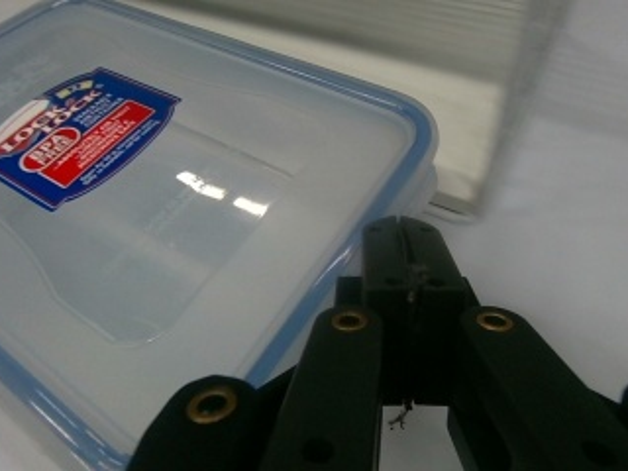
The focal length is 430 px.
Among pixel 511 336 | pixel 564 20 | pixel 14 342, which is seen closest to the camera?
pixel 511 336

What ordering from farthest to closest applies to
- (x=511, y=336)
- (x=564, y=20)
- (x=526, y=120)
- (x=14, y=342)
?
(x=564, y=20) > (x=526, y=120) > (x=14, y=342) > (x=511, y=336)

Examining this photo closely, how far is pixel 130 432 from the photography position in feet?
0.460

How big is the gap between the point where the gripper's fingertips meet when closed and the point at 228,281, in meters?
0.086

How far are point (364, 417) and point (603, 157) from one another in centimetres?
19.4

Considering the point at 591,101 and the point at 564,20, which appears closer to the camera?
the point at 591,101

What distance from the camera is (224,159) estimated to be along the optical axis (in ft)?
0.693

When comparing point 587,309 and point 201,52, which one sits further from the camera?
point 201,52

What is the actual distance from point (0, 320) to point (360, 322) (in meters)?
0.175

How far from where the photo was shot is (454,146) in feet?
0.615

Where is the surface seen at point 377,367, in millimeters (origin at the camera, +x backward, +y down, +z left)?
(-60, 19, -9)

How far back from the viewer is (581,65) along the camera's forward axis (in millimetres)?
219

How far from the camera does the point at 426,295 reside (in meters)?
0.077

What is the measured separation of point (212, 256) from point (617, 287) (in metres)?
0.162

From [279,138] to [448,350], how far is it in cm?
15.7

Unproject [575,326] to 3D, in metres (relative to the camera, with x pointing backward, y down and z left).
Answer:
(-0.148, 0.034, -0.096)

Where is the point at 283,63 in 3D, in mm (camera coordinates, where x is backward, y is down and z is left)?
(-236, -94, 16)

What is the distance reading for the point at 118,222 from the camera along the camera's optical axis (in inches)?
7.93

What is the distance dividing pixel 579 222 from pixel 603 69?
0.345 ft

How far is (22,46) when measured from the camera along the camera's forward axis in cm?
27.8

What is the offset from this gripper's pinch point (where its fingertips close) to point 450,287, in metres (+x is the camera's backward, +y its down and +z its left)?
(0.034, 0.003, -0.006)

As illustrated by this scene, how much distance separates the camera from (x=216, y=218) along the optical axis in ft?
0.636

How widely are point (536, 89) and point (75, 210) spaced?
0.779ft

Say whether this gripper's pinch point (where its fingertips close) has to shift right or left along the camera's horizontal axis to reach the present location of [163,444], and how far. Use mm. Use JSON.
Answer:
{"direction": "left", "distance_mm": 38}

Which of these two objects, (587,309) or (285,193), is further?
(285,193)

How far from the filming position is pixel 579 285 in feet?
0.511

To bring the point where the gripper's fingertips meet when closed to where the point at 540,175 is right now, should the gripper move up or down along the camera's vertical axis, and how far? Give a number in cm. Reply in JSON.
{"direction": "up", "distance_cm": 3.4}
